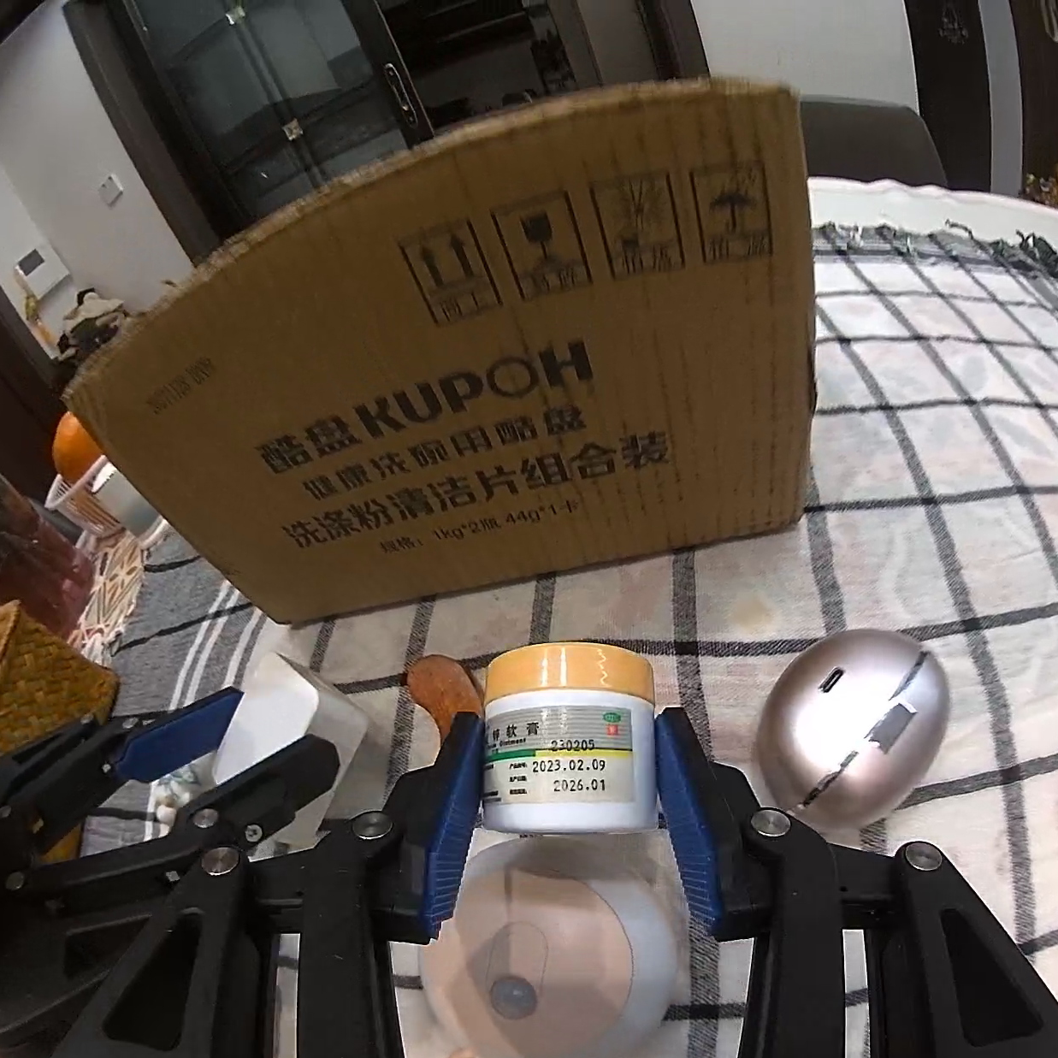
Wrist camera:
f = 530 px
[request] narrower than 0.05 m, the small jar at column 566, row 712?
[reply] yep
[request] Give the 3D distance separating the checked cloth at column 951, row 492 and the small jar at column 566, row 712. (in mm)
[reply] roughly 184 mm
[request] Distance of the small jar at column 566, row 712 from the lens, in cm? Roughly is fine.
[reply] roughly 10 cm
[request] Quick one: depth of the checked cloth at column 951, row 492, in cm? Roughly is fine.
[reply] roughly 17 cm
